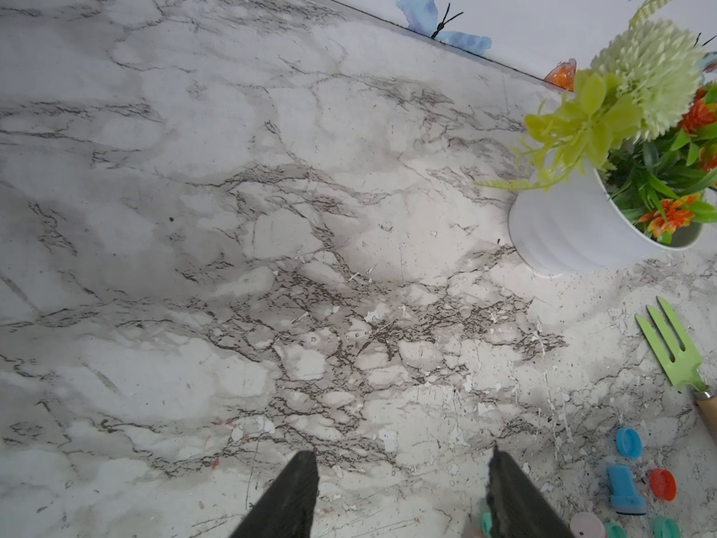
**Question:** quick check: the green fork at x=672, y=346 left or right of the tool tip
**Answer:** It's right for the green fork at x=672, y=346.

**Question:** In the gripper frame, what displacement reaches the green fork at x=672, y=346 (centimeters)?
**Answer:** You'd move 32.6 cm to the right, 14.1 cm down and 23.9 cm forward.

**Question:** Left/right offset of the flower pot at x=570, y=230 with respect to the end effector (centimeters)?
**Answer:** Something like 13.9 cm to the right.

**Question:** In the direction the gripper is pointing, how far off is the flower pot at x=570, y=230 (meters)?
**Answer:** Looks like 0.184 m.

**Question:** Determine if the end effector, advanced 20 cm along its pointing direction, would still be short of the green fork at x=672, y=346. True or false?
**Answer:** true

